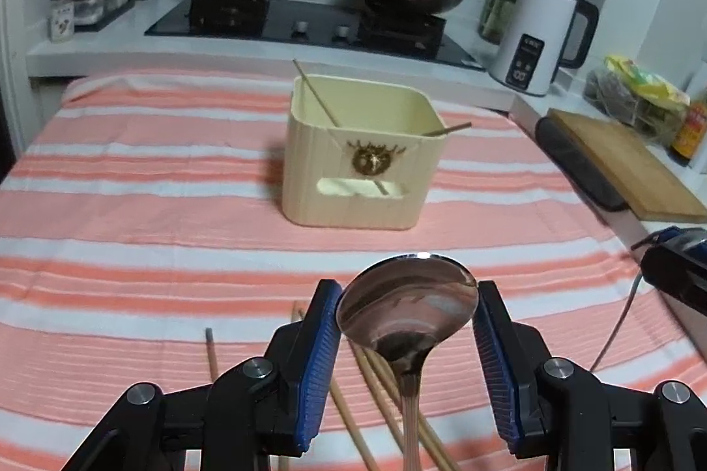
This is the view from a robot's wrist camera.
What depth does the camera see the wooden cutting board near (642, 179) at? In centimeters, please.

58.1 cm.

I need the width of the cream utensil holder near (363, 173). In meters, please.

0.157 m.

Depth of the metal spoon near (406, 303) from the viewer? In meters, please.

0.106 m.

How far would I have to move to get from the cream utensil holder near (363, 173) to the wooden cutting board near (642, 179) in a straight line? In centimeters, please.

46.8 cm.

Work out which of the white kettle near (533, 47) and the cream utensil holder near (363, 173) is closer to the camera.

The cream utensil holder.

